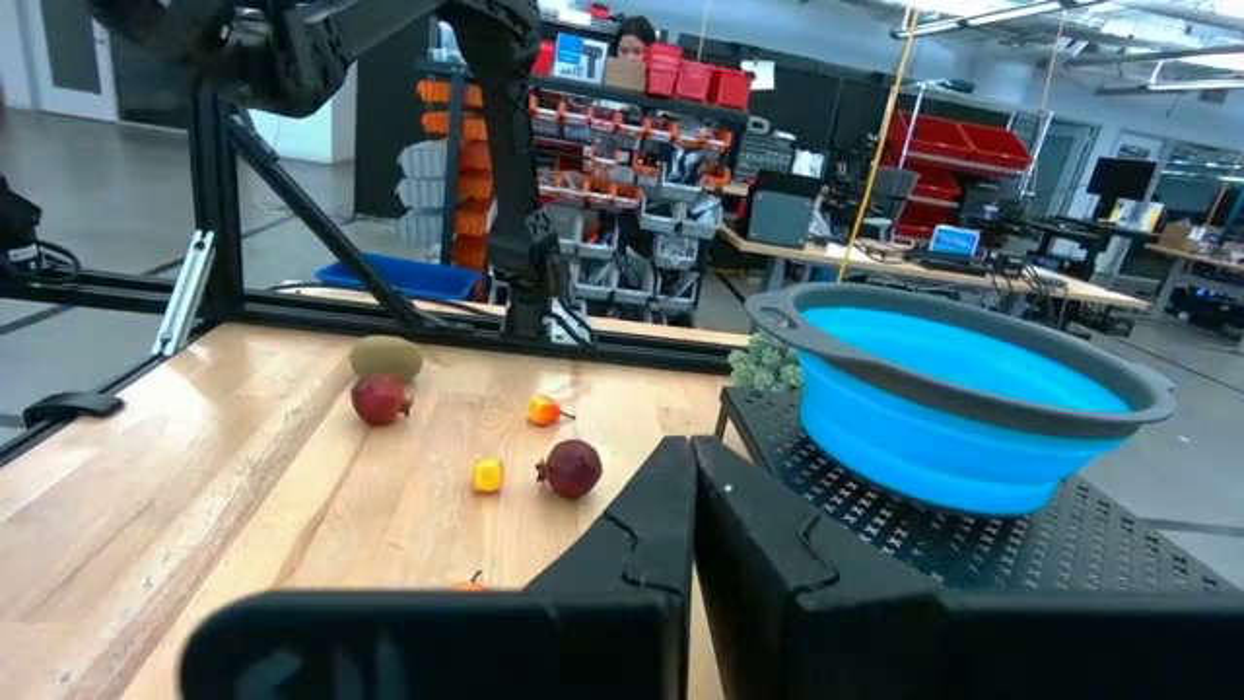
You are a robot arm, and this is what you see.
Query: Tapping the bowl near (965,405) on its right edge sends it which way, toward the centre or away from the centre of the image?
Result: Toward the centre.
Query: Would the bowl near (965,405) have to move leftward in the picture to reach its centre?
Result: Yes.
